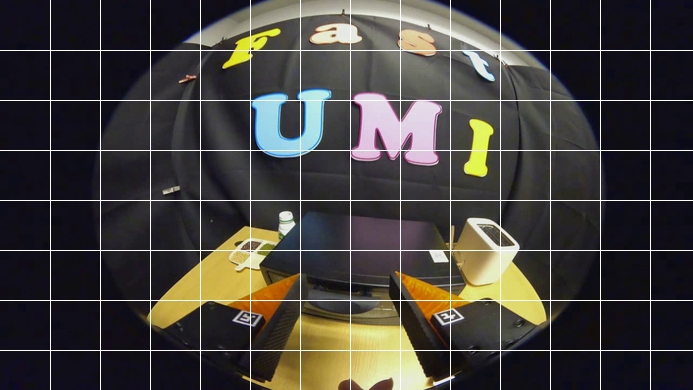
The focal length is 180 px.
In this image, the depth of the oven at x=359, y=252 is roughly 11.9 in.
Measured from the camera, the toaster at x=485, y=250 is 14.3 in away.
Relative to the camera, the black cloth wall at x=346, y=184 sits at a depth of 27.4 in.
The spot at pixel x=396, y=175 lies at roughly 26.7 in from the camera.
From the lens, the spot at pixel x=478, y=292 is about 13.3 in away.
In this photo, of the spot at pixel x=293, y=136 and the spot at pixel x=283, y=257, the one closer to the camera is the spot at pixel x=283, y=257.
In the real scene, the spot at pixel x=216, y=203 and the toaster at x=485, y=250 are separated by 42.2 in, point to point.
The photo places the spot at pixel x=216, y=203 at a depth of 26.8 in.
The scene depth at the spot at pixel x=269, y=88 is 20.7 in.
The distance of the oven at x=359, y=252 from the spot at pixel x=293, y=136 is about 21.9 in.
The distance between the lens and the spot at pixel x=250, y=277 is 16.3 in.
